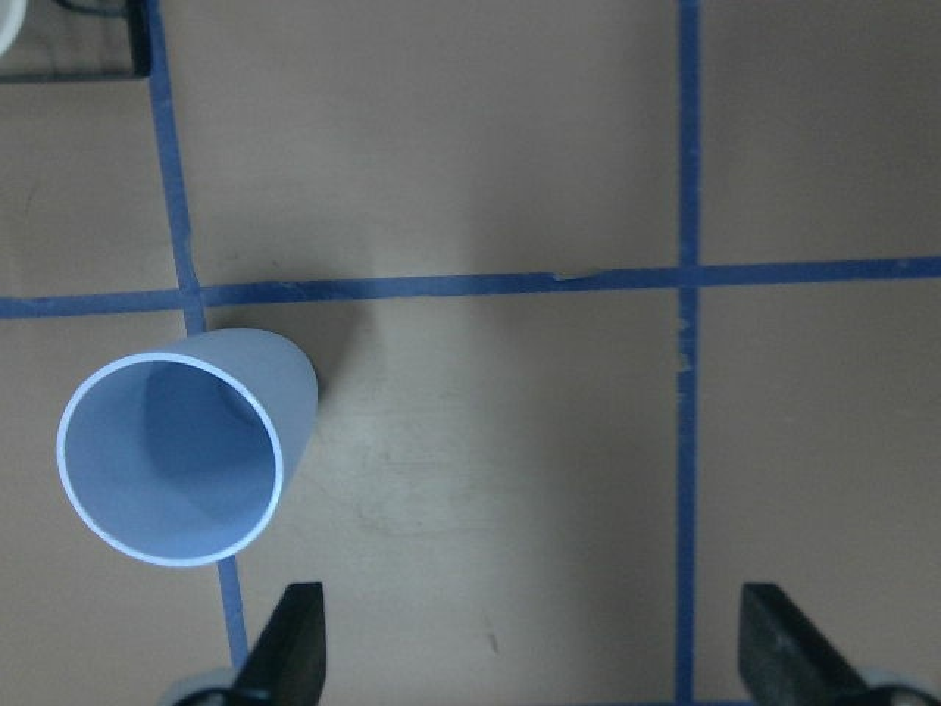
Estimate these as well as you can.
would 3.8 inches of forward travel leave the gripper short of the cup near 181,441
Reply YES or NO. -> YES.
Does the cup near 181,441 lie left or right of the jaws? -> Left.
